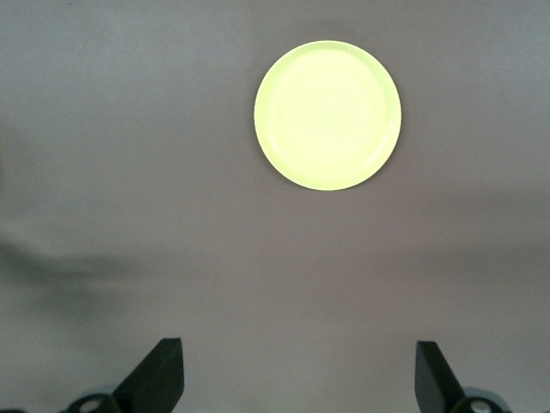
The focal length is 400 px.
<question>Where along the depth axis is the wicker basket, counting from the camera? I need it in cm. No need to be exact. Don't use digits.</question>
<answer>not in the image</answer>
<question>Would the gripper still be short of the yellow plate located at (327,117) after advancing 60 centimetres in the direction it points?</question>
<answer>no</answer>
